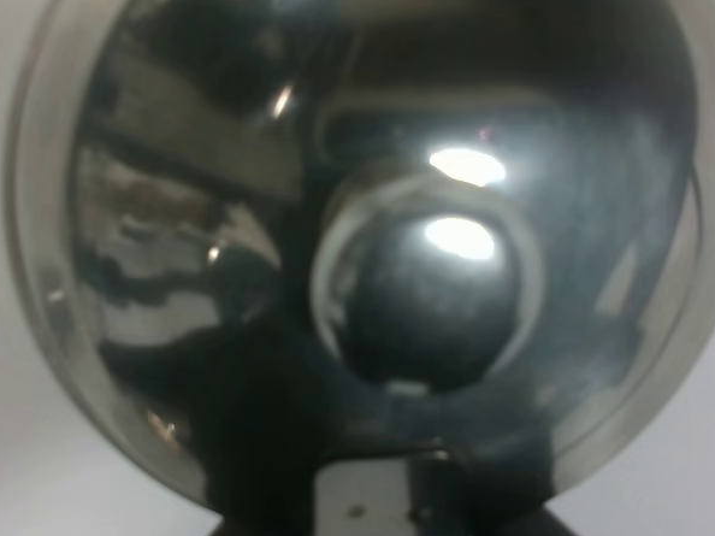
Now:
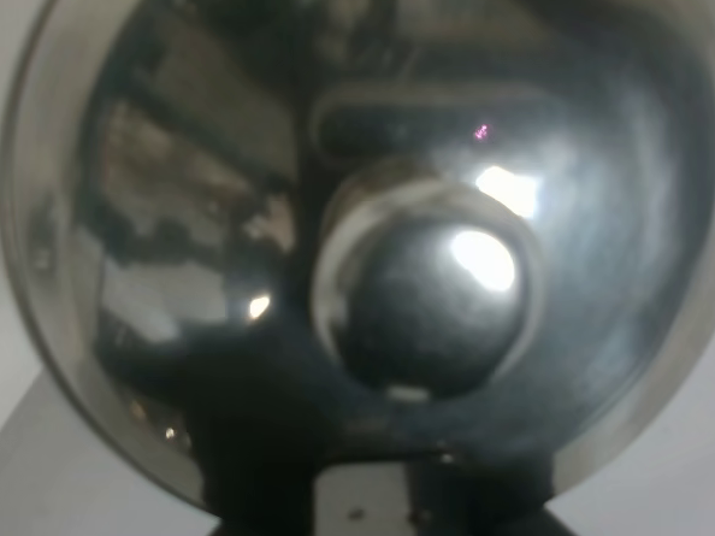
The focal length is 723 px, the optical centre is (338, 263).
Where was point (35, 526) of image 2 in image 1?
out of view
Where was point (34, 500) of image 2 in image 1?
out of view
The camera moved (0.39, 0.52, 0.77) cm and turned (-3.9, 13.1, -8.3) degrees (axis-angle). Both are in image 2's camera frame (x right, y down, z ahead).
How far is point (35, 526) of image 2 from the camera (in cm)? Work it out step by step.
Same point in image 1: out of view, so can't triangulate
Depth by eye ≈ 33.6 cm
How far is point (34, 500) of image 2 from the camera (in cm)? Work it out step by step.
Same point in image 1: out of view, so can't triangulate
Depth by eye ≈ 33.5 cm
